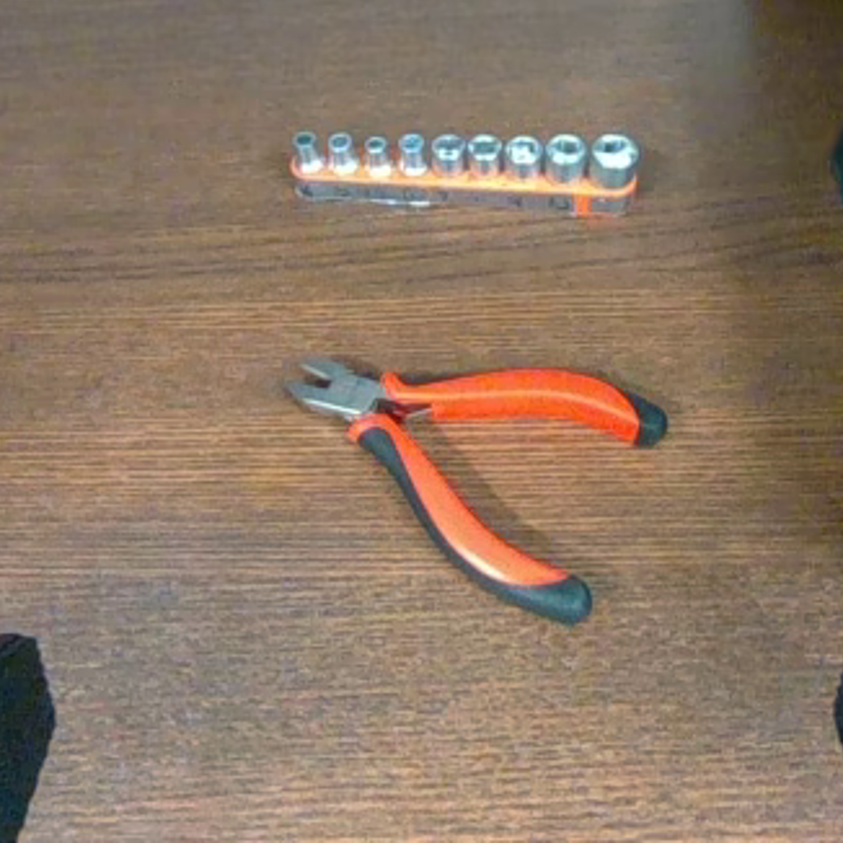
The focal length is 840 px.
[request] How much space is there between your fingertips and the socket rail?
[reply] ~22.1 cm
